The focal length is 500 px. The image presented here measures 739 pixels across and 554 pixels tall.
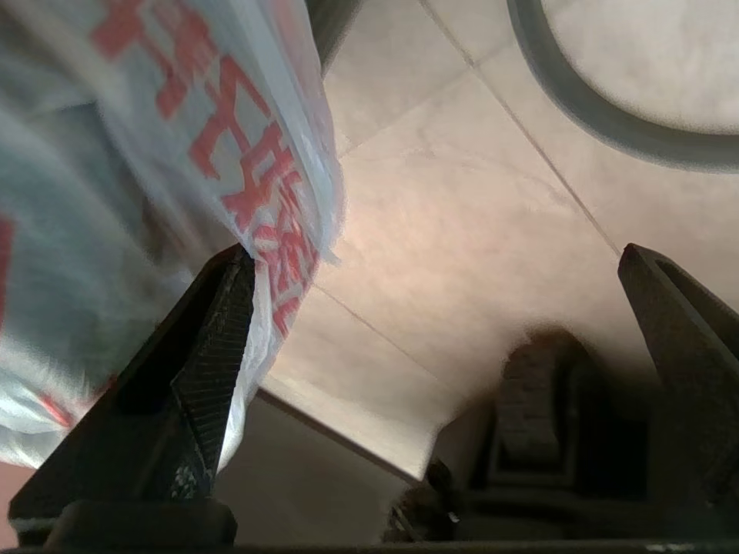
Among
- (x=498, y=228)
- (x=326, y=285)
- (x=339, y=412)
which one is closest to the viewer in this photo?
(x=498, y=228)

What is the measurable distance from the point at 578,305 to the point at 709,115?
212 millimetres

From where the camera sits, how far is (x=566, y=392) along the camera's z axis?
0.43 metres

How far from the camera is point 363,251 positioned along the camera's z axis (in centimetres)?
49.5

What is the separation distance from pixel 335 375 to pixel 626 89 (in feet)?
1.95

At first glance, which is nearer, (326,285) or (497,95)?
(497,95)

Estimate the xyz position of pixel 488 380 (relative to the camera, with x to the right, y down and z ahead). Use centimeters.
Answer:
(15.1, 13.2, 62.5)

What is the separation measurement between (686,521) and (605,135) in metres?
0.26

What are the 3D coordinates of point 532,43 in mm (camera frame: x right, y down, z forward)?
(92, -133, 276)

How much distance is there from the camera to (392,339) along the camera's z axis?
2.038 feet

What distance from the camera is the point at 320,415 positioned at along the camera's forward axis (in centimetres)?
95.9

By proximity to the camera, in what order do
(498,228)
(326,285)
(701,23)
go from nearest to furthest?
(701,23)
(498,228)
(326,285)

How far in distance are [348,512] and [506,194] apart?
99.3cm

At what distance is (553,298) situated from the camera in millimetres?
456

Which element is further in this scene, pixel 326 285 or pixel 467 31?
pixel 326 285

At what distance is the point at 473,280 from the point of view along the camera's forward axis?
475mm

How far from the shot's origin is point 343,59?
0.34 meters

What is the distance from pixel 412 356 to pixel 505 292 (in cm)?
20.2

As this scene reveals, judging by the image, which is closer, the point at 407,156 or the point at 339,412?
the point at 407,156

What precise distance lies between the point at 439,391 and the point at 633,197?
1.408ft

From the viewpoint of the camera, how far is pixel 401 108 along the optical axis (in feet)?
1.16

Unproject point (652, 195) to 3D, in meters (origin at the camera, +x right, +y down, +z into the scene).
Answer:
(0.198, -0.057, 0.335)

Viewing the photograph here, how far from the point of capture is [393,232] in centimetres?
45.8
